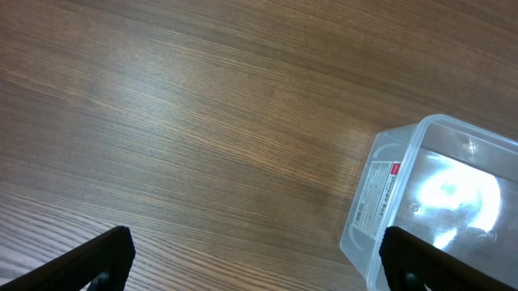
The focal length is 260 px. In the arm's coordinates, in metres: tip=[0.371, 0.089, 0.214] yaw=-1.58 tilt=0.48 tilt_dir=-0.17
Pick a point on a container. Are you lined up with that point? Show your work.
Container: pixel (438, 190)
Where the gripper would land: (243, 176)
Error right in the picture ≈ 0.262 m
Error up in the picture ≈ -0.018 m
Picture right, in the arm's axes = (cos(yaw), sin(yaw)) = (cos(-1.58), sin(-1.58)) = (-0.009, -1.000)
Picture up, in the arm's axes = (-sin(yaw), cos(yaw)) = (1.000, -0.009)
Move = error right × picture right + error up × picture up = 0.262 × (-0.009, -1.000) + (-0.018) × (1.000, -0.009) = (-0.020, -0.262) m
Goal = tip + move = (0.371, 0.089) + (-0.020, -0.262) = (0.351, -0.173) m
Length of the move = √((-0.020)² + (-0.262)²) = 0.263 m
Lined up (within 0.02 m)? 0.263 ≥ 0.02, so no
